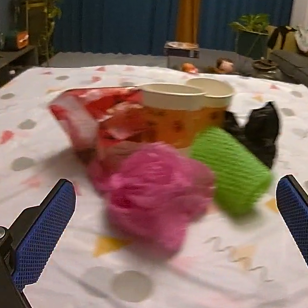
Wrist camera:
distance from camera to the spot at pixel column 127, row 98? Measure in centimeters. Maybe 26.9 centimeters.
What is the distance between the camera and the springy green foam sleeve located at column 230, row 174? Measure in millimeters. 250 millimeters from the camera.
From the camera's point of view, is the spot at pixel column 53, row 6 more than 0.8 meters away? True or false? True
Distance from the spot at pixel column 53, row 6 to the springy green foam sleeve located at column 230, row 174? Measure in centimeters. roughly 236.7 centimeters
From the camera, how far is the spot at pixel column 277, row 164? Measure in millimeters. It's roughly 319 millimeters from the lens.
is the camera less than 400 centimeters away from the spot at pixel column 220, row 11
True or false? True
